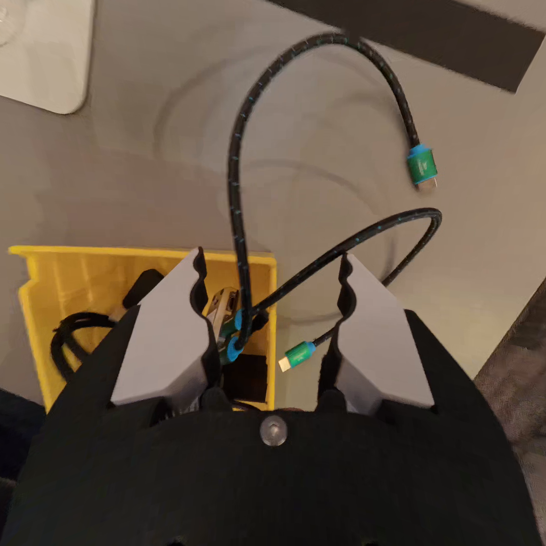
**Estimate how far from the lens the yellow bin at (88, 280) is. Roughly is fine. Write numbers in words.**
Twenty-four centimetres.

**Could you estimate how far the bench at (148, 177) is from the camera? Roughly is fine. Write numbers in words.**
Twenty-six centimetres.

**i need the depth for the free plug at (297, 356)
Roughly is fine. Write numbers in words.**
Twenty-four centimetres.

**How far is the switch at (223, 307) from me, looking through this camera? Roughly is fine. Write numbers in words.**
Twenty-three centimetres.

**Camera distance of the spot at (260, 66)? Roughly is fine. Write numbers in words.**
Twenty-two centimetres.

